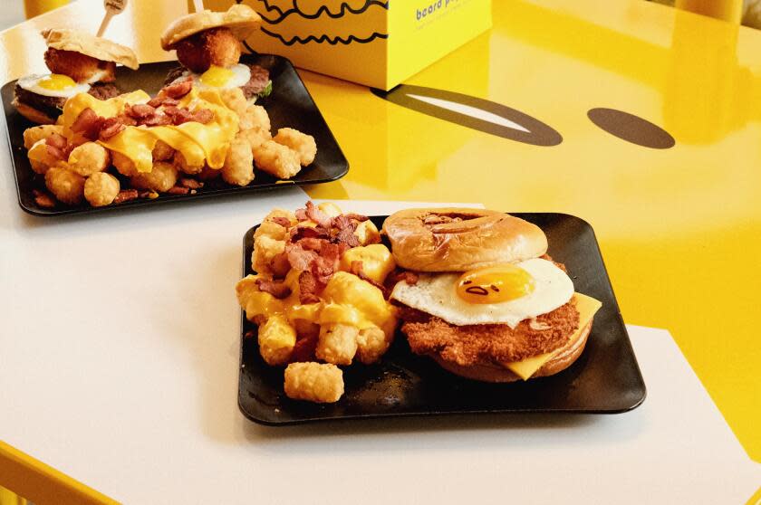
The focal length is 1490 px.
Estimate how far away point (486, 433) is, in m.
0.926
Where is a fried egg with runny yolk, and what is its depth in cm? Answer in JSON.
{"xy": [489, 292], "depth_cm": 95.2}
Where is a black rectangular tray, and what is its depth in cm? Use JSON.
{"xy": [452, 391], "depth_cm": 93.8}
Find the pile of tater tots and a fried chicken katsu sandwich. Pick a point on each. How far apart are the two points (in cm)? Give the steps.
Pile of tater tots: pixel (159, 145), depth ≈ 115.4 cm
Fried chicken katsu sandwich: pixel (485, 295), depth ≈ 95.4 cm
Difference across the image ≈ 26.2 cm
Depth difference = 115.4 - 95.4 = 20.0 cm
Total distance = √(difference across the image² + depth difference²) = √(26.2² + 20.0²) = 33.0 cm
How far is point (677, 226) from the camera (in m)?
1.159
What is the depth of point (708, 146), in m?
1.300
